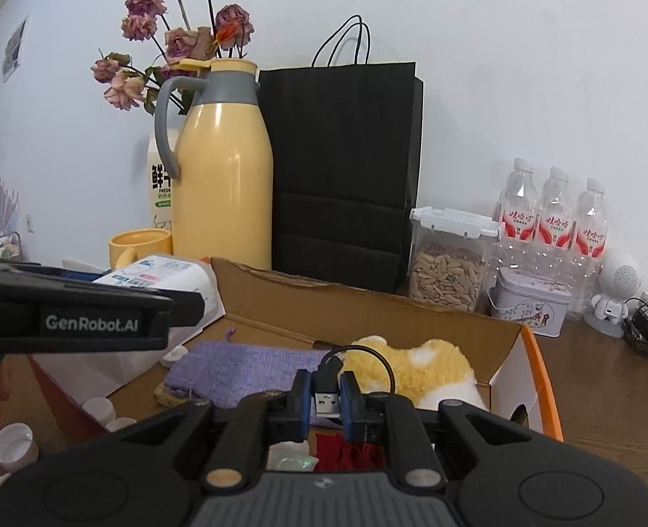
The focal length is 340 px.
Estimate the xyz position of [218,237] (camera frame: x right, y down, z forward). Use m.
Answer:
(-0.128, -0.033, 0.402)

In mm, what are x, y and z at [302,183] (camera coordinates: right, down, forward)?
(-31, -119, 495)

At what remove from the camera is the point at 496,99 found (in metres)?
0.445

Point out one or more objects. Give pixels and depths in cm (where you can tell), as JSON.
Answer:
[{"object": "yellow plush toy", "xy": [420, 366], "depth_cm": 21.8}, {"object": "short black USB cable", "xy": [326, 379]}, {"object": "cotton-bud box", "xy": [160, 274], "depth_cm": 17.4}, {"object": "purple knitted pouch", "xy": [243, 366], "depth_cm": 27.5}]

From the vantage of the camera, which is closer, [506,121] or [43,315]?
[43,315]

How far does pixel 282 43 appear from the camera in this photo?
54.6cm

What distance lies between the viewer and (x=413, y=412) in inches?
3.19

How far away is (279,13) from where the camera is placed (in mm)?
529

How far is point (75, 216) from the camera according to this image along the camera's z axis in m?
0.938

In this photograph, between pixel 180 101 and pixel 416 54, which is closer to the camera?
pixel 416 54

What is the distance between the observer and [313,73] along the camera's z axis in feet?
1.474

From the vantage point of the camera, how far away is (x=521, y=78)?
16.42 inches

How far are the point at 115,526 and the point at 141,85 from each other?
0.608 meters

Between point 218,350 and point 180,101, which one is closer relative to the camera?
point 218,350

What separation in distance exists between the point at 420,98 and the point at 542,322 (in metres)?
0.356

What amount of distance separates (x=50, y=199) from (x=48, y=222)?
10.5 centimetres

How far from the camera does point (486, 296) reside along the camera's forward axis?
45.4 centimetres

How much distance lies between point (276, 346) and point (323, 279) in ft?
0.648
